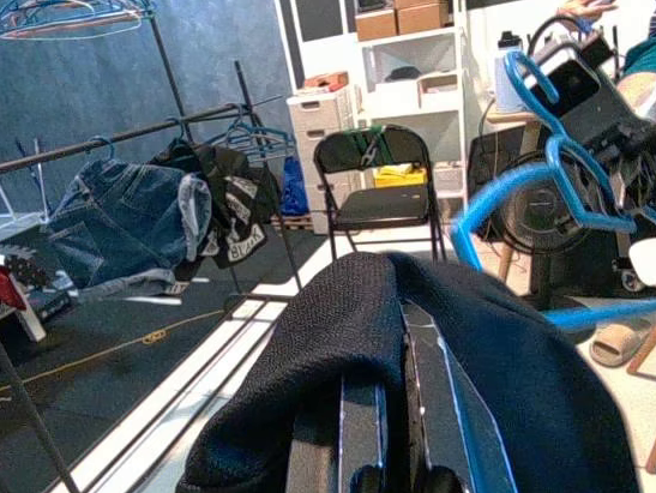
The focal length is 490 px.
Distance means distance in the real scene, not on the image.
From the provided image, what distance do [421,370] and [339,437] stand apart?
0.056 feet

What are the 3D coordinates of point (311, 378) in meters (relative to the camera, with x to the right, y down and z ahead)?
(-0.002, 0.020, 0.073)

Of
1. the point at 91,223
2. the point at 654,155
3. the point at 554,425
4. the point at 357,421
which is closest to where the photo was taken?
the point at 357,421

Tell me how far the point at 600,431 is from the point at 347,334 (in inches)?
2.66

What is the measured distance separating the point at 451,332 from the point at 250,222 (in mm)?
1360

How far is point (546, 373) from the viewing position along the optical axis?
110mm

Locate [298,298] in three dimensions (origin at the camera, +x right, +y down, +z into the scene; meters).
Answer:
(-0.006, 0.010, 0.099)

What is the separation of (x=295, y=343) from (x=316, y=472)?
2.4 cm

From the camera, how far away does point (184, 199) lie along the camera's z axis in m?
1.145

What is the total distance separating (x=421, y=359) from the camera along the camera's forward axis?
0.076 m

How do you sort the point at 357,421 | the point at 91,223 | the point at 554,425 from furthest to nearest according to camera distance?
the point at 91,223, the point at 554,425, the point at 357,421

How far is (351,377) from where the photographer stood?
73 millimetres

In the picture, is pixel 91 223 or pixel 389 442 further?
pixel 91 223

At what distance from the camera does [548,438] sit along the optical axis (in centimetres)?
10.1

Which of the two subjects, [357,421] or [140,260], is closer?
[357,421]

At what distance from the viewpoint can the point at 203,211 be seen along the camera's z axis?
1.225 meters

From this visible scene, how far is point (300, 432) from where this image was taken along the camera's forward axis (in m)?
0.068

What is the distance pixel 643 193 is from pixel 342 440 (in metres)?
0.289

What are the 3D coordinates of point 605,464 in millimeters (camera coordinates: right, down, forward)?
(62, 49, 106)

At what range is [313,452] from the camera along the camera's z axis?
0.065 m

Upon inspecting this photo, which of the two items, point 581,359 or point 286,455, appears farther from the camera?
point 581,359

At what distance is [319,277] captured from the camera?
0.106 metres

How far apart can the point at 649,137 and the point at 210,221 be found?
1139mm
